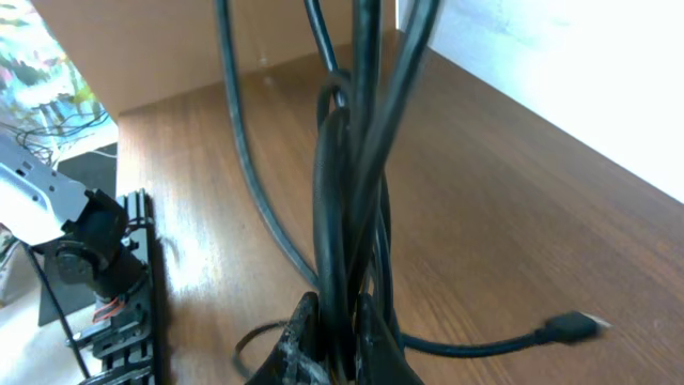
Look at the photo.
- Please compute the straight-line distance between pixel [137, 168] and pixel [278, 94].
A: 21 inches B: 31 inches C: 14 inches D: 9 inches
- C
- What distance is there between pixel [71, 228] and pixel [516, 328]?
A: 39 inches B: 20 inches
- B
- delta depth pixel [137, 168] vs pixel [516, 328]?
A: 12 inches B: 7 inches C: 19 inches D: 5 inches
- A
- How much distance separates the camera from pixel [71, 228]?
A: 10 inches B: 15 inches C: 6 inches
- B
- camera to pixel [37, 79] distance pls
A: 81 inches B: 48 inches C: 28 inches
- A
